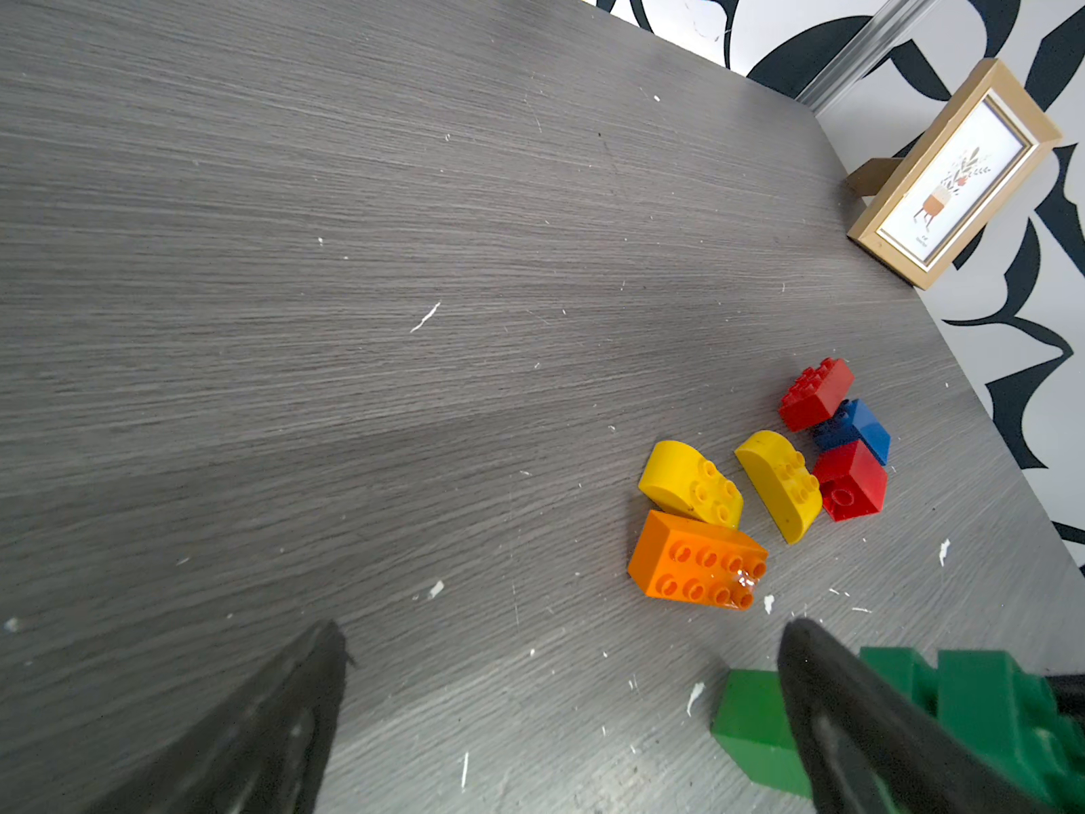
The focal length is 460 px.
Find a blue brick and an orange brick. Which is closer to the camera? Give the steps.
Blue brick: pixel (852, 425), depth ≈ 32.5 cm
Orange brick: pixel (698, 564), depth ≈ 21.1 cm
Compare the depths: 21.1 < 32.5
Answer: orange brick
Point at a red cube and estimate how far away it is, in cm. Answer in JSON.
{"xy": [847, 470], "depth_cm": 30.1}
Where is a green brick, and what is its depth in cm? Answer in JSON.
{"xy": [753, 730], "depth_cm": 19.4}
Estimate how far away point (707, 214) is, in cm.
40.4
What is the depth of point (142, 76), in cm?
19.9
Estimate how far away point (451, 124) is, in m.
0.285
